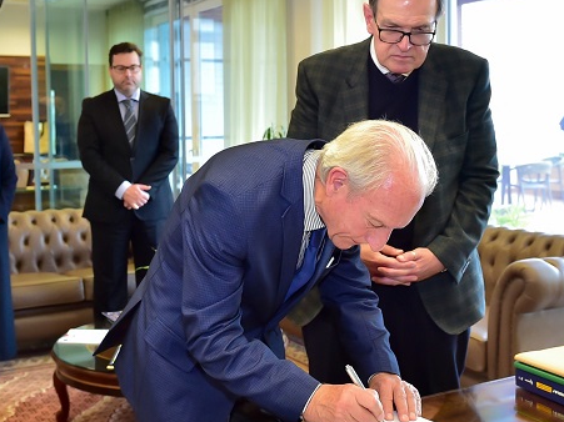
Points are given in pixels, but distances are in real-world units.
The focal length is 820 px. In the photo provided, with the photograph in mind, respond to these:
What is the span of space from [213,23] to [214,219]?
6759 millimetres

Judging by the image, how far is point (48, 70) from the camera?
22.5 feet

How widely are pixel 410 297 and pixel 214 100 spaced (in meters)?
5.92

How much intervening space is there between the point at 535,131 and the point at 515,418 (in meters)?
3.71

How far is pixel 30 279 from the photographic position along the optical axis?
530 cm

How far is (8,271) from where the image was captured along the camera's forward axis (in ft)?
15.3

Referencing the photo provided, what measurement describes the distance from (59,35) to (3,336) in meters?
3.17

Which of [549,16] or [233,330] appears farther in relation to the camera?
[549,16]

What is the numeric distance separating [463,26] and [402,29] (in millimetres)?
3850

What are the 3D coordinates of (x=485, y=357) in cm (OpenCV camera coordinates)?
(93, 67, 375)

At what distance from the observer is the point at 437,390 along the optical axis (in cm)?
217

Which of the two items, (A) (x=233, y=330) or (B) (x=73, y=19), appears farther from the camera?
(B) (x=73, y=19)

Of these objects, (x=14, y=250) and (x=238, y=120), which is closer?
(x=14, y=250)

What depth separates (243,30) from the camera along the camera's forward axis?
7.65 m

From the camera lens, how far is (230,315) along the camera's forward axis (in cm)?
156

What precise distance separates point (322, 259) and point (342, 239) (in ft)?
0.43

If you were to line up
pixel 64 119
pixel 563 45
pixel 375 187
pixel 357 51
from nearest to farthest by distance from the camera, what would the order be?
pixel 375 187
pixel 357 51
pixel 563 45
pixel 64 119

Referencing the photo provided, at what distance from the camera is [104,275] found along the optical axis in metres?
4.81

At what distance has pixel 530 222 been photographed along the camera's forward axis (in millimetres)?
5196

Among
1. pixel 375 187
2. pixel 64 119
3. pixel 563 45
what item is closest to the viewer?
pixel 375 187

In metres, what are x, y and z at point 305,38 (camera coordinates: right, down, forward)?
(0.20, -1.47, 6.97)

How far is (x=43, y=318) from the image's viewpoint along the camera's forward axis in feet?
17.1

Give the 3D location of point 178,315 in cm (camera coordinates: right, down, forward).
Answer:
(-21, 21, 166)
